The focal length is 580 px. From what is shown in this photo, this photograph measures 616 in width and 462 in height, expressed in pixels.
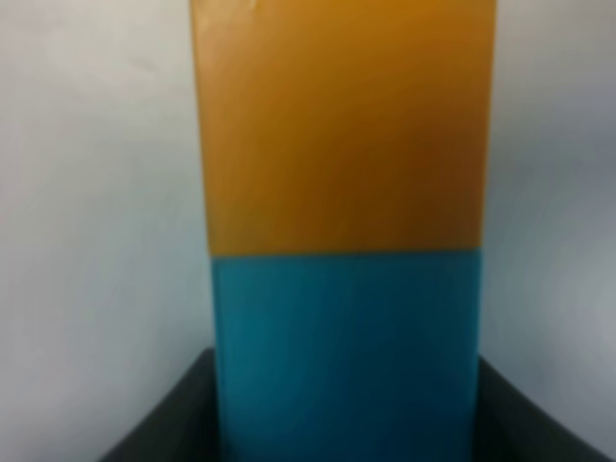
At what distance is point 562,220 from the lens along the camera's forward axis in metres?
0.14

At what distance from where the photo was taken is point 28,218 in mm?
131

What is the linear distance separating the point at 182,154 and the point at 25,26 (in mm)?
42

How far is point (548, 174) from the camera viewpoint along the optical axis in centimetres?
14.2

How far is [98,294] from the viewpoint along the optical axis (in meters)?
0.14

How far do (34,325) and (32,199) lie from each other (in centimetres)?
3.0

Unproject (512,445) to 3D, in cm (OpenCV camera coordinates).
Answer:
(3.7, 3.9, 10.8)

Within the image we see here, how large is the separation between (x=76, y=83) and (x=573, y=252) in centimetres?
12.3

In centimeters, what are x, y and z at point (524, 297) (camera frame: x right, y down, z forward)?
(5.3, 1.6, 14.7)

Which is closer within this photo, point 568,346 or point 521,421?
point 521,421

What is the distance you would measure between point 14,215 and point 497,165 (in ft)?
0.36

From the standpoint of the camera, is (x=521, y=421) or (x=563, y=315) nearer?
(x=521, y=421)

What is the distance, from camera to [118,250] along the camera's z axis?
0.446 feet

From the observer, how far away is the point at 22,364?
0.14 metres

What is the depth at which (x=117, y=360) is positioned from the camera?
14.1cm

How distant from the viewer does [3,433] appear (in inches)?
5.55
